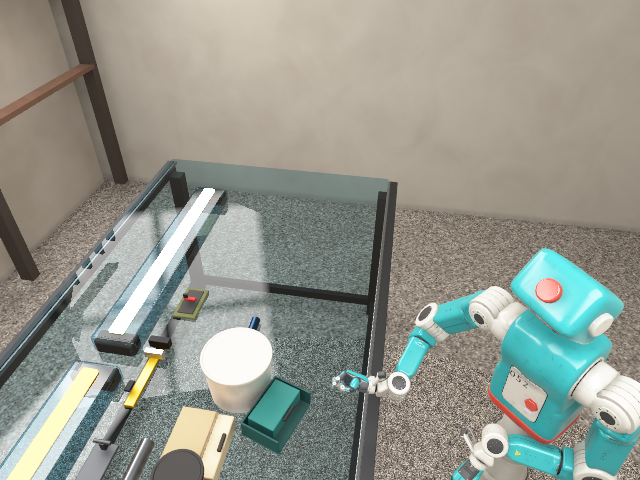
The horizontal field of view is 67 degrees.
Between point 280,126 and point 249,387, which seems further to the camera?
point 280,126

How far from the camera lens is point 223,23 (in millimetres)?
2942

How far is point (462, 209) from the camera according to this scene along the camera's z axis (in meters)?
3.455

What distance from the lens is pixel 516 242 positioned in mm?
3225

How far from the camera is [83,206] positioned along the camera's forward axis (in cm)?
351.4

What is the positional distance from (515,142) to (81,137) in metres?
2.998

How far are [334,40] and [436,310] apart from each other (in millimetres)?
2155

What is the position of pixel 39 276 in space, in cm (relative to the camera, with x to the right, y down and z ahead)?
(-170.5, 22.2, 291.6)

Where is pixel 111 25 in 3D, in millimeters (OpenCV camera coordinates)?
(-1333, -1372, 3068)

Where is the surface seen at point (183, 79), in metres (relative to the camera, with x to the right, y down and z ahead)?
(-0.913, -1.074, 3.209)

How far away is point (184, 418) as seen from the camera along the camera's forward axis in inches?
46.76

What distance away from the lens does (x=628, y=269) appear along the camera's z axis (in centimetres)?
301.8

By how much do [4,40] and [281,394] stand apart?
2.689m

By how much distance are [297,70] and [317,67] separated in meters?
0.131

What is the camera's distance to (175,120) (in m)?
3.408

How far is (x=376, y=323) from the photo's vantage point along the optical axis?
1.551 metres

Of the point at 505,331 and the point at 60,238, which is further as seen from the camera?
the point at 60,238

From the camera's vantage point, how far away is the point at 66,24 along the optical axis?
3114 mm

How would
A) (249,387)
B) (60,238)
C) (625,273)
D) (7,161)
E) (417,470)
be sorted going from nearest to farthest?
1. (249,387)
2. (417,470)
3. (7,161)
4. (625,273)
5. (60,238)

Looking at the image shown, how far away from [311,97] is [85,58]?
1436 mm

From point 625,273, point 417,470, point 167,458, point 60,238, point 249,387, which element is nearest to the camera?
point 167,458

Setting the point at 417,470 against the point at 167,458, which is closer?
the point at 167,458

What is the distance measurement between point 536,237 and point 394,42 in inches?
63.28
